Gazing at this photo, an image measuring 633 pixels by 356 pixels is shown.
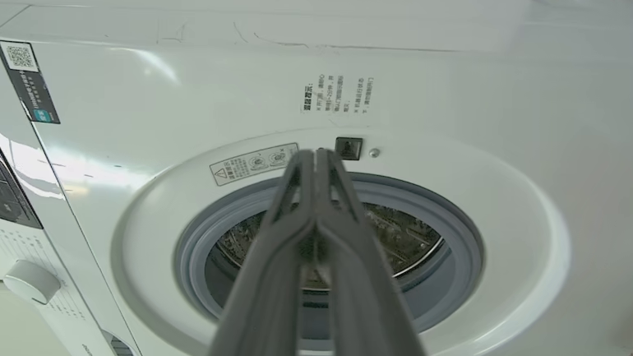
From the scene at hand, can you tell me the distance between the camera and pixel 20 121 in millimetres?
298

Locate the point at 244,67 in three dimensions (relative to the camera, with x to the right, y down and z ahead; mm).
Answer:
(-48, -74, 265)

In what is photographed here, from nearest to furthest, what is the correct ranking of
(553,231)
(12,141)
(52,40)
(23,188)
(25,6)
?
1. (52,40)
2. (25,6)
3. (12,141)
4. (23,188)
5. (553,231)

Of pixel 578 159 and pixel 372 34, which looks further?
pixel 578 159

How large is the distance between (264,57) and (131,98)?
3.99 inches

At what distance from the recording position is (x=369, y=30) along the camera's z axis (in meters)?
0.278

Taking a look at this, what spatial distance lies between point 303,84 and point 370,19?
74 mm

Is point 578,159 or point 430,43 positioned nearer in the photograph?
point 430,43

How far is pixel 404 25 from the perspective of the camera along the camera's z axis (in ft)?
0.938

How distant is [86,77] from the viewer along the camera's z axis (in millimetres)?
269

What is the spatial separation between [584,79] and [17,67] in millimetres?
389

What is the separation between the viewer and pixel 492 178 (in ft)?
1.198

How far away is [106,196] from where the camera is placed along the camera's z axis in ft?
1.155

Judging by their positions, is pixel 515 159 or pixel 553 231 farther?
pixel 553 231

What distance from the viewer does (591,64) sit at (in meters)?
0.269

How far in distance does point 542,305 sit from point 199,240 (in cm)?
39.9

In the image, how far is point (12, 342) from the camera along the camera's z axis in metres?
1.160

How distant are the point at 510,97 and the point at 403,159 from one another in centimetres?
10.0

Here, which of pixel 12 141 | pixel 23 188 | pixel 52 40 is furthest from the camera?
pixel 23 188

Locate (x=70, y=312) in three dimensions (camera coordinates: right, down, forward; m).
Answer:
(-0.300, 0.164, 0.502)

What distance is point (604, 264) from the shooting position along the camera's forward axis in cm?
43.0

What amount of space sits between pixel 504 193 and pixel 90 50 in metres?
0.357

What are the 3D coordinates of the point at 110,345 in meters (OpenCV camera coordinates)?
(-0.274, 0.222, 0.554)
